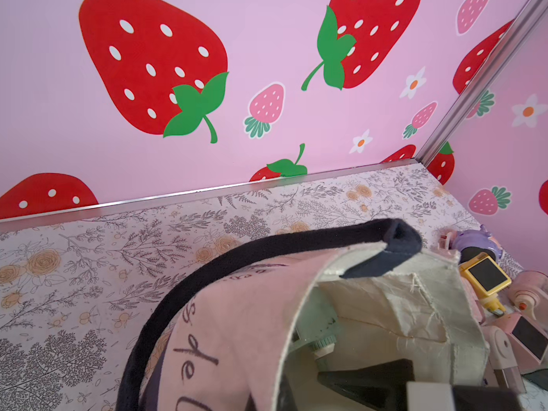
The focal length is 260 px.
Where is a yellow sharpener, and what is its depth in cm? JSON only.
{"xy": [482, 271], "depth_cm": 43.1}
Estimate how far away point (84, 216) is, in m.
0.42
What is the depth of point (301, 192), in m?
0.56
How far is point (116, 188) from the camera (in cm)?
43.0
